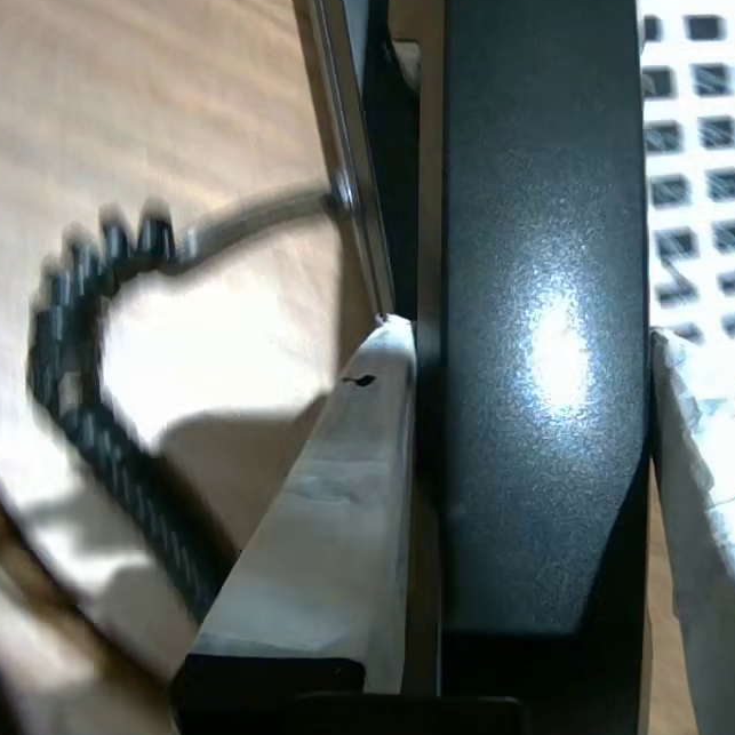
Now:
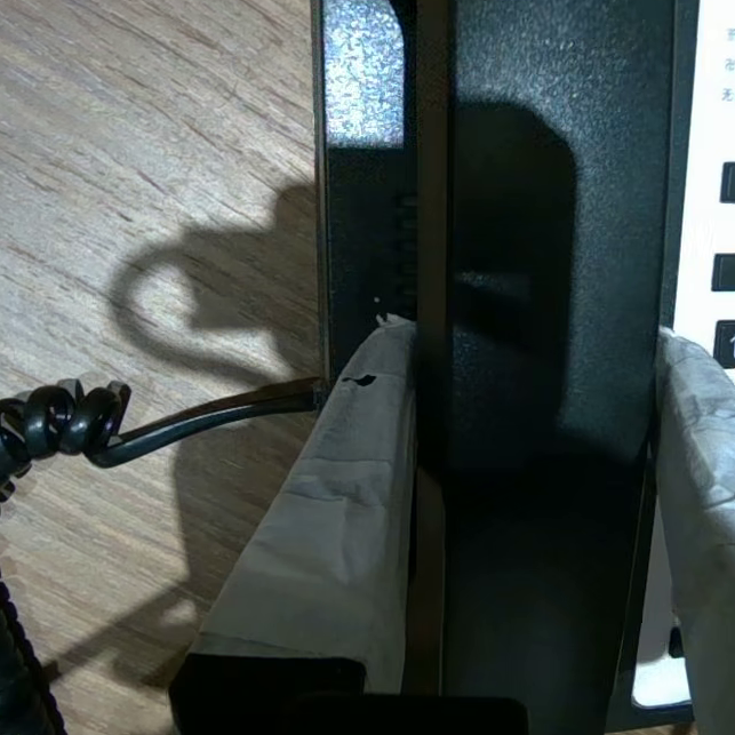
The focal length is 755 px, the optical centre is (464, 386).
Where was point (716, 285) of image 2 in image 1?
hidden
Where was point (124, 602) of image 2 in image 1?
[189, 419]
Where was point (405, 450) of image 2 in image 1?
on the gripper
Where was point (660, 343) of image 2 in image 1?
on the gripper
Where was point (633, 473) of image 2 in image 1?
on the gripper
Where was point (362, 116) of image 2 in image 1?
out of view
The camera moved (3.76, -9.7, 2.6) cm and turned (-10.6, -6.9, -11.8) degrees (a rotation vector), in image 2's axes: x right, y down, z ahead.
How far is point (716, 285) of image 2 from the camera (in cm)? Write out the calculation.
Same point in image 1: hidden, so can't triangulate
Depth ≈ 14.8 cm
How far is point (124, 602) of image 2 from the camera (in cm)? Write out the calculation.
Same point in image 1: (189, 419)
Lens distortion: small
Corrected for the turn = (189, 419) rotated by (10.6, 6.9, 11.8) degrees = (298, 234)
Shift in y = 234 − 602 = -368 px
Pixels from centre = 234 − 386 = -152 px
Depth = (focal length × move down − pixels from centre × move ahead) ÷ shift = (755 × (-9.7) − (-152) × 2.6) ÷ (-368) = (-7323.5 − (-395.2)) ÷ (-368) = -6928.3 ÷ (-368) = 18.8 cm
